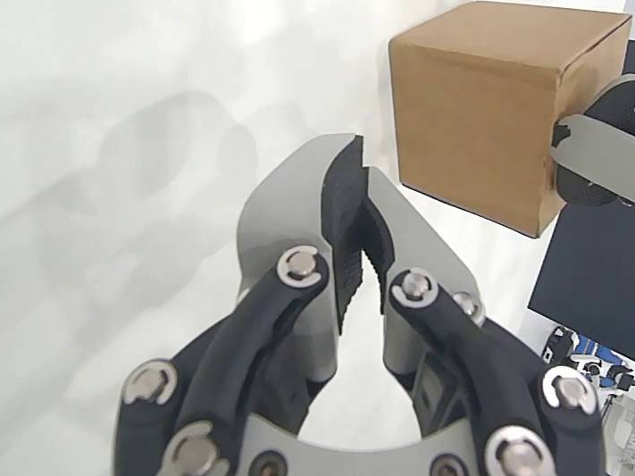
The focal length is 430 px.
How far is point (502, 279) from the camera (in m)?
0.47
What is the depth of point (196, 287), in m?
0.15
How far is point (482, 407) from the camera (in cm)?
6.3
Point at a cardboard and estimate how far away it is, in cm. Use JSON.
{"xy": [485, 79], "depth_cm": 17.2}
